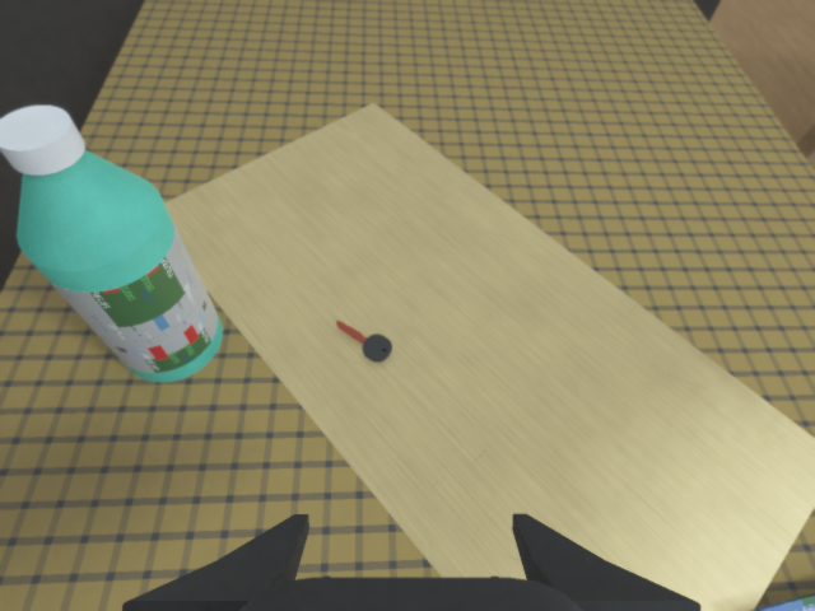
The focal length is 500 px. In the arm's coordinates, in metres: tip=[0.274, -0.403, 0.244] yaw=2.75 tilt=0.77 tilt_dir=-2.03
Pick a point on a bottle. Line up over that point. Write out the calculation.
Bottle: pixel (108, 248)
Spot straight below the gripper: (393, 572)
Gap right in the image ≈ -0.143 m
Gap up in the image ≈ 0.124 m
Image right, in the arm's axes = (cos(yaw), sin(yaw)) = (cos(2.75), sin(2.75)) = (-0.924, 0.382)
Image up, in the arm's axes = (-sin(yaw), cos(yaw)) = (-0.382, -0.924)
Move = gap right * image right + gap up * image up = -0.143 * (-0.924, 0.382) + 0.124 * (-0.382, -0.924) = (0.085, -0.169) m
Target = tip + move = (0.274, -0.403) + (0.085, -0.169) = (0.359, -0.572) m
Length of the move = sqrt(0.085^2 + (-0.169)^2) = 0.189 m
Already lined up (within 0.02 m)? 0.189 >= 0.02, so no
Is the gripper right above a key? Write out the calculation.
Key: pixel (369, 343)
Spot straight below the gripper: (393, 572)
Gap right in the image ≈ -0.020 m
Gap up in the image ≈ 0.148 m
Image right, in the arm's axes = (cos(yaw), sin(yaw)) = (cos(2.75), sin(2.75)) = (-0.924, 0.382)
Image up, in the arm's axes = (-sin(yaw), cos(yaw)) = (-0.382, -0.924)
Move = gap right * image right + gap up * image up = -0.020 * (-0.924, 0.382) + 0.148 * (-0.382, -0.924) = (-0.038, -0.144) m
Target = tip + move = (0.274, -0.403) + (-0.038, -0.144) = (0.236, -0.547) m
Length of the move = sqrt((-0.038)^2 + (-0.144)^2) = 0.149 m
Lined up (within 0.02 m)? 0.149 >= 0.02, so no
